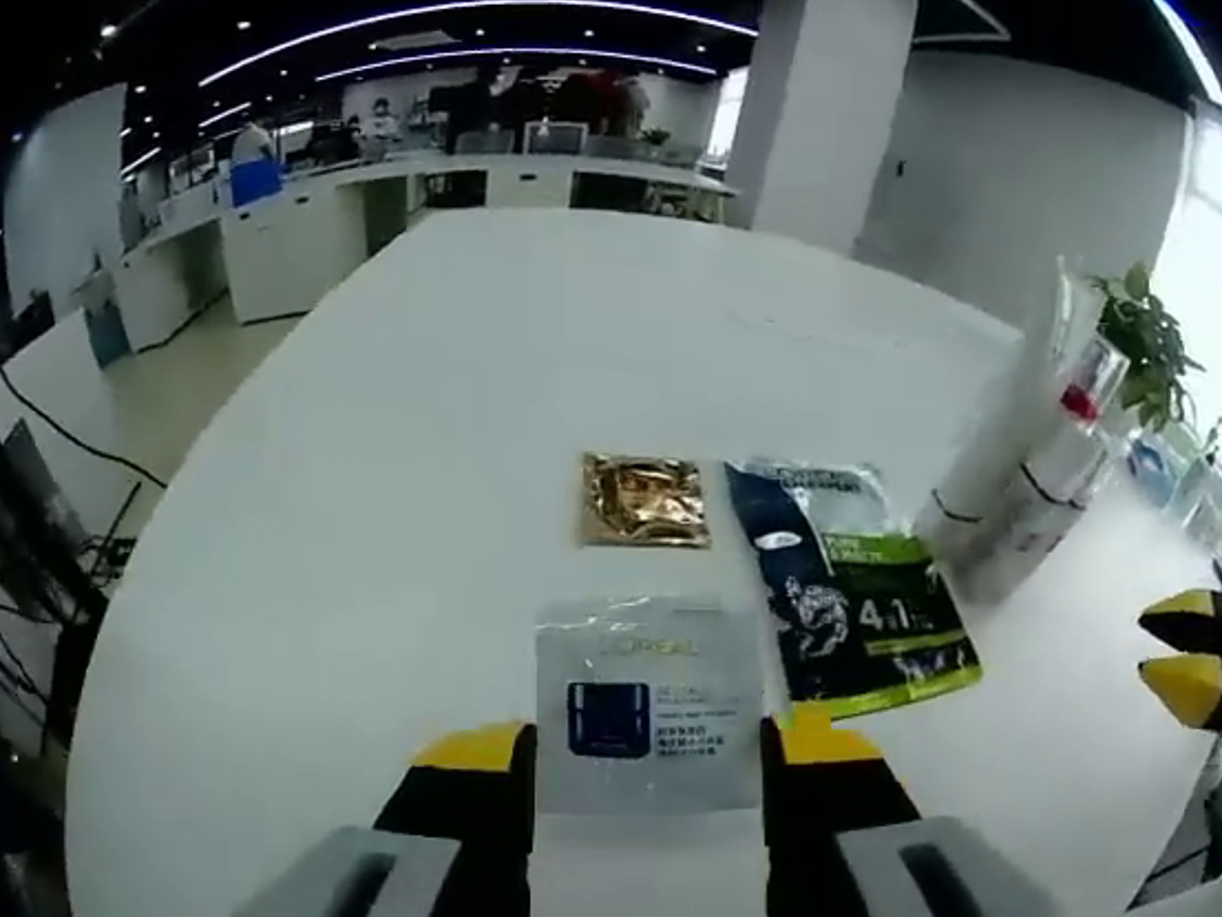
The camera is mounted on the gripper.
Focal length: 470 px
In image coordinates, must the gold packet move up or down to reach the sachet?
down

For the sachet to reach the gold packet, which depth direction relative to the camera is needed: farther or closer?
farther

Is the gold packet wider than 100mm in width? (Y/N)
N

